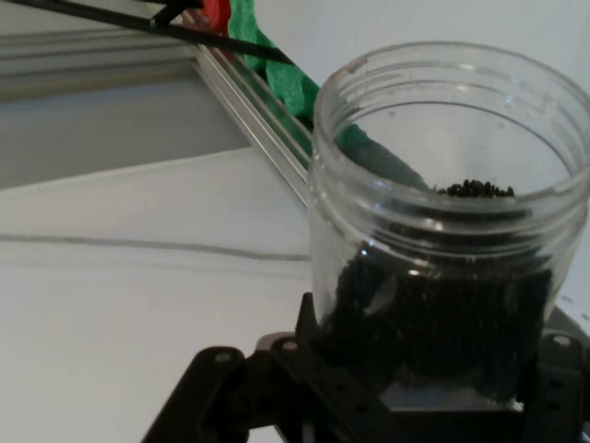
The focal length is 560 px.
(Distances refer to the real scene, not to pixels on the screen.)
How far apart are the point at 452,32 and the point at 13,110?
703mm

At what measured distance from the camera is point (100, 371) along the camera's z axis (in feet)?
1.791

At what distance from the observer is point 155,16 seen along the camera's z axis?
0.686m

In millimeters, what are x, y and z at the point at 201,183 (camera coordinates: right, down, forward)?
(-132, -54, 782)

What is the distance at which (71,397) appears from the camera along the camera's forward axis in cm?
52.2

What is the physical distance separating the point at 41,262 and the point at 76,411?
0.198 metres

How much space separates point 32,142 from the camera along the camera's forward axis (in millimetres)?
804

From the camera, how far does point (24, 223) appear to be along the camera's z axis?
2.226 ft

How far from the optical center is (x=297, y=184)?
727mm

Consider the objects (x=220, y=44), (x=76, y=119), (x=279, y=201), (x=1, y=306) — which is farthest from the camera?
(x=76, y=119)

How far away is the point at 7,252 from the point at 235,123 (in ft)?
1.330

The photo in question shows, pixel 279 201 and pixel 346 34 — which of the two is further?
pixel 279 201

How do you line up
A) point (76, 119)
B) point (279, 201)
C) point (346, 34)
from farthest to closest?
point (76, 119), point (279, 201), point (346, 34)

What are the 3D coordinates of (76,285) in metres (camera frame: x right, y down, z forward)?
(-0.241, 0.071, 0.619)

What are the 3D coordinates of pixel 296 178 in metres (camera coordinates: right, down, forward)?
(0.001, -0.056, 0.724)

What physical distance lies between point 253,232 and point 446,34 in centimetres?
37.4

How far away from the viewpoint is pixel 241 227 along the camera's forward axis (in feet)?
2.369

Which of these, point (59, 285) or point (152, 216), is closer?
point (59, 285)

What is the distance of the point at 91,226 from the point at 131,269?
0.295 ft

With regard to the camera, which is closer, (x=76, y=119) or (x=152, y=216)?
(x=152, y=216)

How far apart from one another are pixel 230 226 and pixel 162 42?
0.440 m

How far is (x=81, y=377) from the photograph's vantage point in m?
0.540

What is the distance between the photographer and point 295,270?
0.674m
